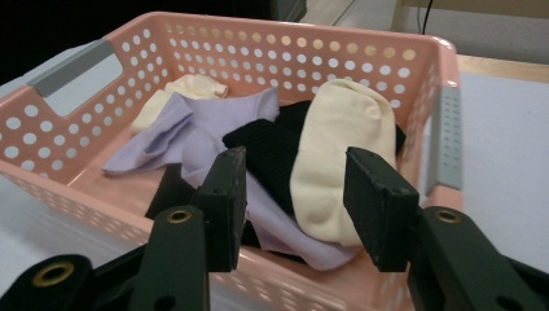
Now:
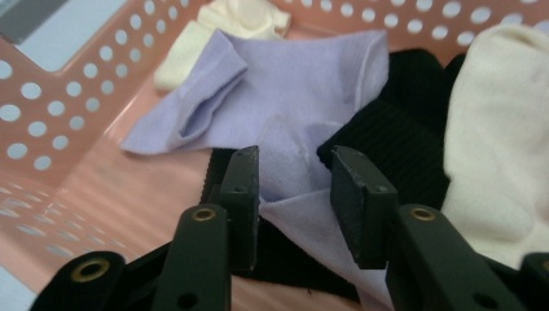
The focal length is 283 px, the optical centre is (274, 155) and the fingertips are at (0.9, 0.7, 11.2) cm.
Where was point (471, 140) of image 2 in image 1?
[318, 136]
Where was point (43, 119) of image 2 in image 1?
[49, 146]
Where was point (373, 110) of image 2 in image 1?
[258, 121]
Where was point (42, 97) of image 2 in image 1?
[51, 131]
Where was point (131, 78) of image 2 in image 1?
[114, 127]
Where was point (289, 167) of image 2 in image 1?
[206, 152]
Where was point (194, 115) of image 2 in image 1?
[156, 141]
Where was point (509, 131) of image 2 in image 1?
[345, 134]
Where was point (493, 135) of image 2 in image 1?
[333, 135]
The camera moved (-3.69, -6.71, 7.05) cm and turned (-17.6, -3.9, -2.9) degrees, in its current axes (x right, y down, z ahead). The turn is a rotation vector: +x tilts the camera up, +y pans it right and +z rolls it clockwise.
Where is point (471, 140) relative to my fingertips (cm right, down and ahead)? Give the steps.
Match in image 1: (318, 136)
Lens distortion: small
Corrected for the turn = (318, 136) rotated by (17.6, 3.9, 2.9) degrees = (345, 46)
Parallax in x = 345 − 471 = -126 px
Pixels from centre = 345 − 274 = 71 px
Depth = (focal length × move right − pixels from centre × move ahead) ÷ parallax = (283 × (-3.69) − 71 × 7.05) ÷ (-126) = (-1044.27 − 500.55) ÷ (-126) = -1544.82 ÷ (-126) = 12.3 cm
Right of the camera = (x − centre x) × depth ÷ focal length = (471 − 274) × 12.3 ÷ 283 = 8.6 cm
Down from the camera = (y − centre y) × depth ÷ focal length = (140 − 155) × 12.3 ÷ 283 = -0.7 cm
Offset = (right, down, depth) − fingertips = (8.6, -0.7, 12.3) − (0.9, 0.7, 11.2) = (7.7, -1.4, 1.1) cm
Would the fingertips close on that exact spot? no
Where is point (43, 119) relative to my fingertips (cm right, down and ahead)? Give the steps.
Match in image 1: (49, 146)
Lens distortion: small
Corrected for the turn = (49, 146) rotated by (17.6, 3.9, 2.9) degrees = (69, 47)
Parallax in y = 47 − 119 = -72 px
Pixels from centre = 47 − 155 = -108 px
Depth = (focal length × move down − pixels from centre × move ahead) ÷ parallax = (283 × (-6.71) − (-108) × 7.05) ÷ (-72) = (-1898.93 − (-761.4)) ÷ (-72) = -1137.53 ÷ (-72) = 15.8 cm
Right of the camera ≈ -13.1 cm
Down from the camera ≈ -2.0 cm
Offset = (right, down, depth) − fingertips = (-13.1, -2.0, 15.8) − (0.9, 0.7, 11.2) = (-14.0, -2.7, 4.6) cm
Would the fingertips close on that exact spot? no
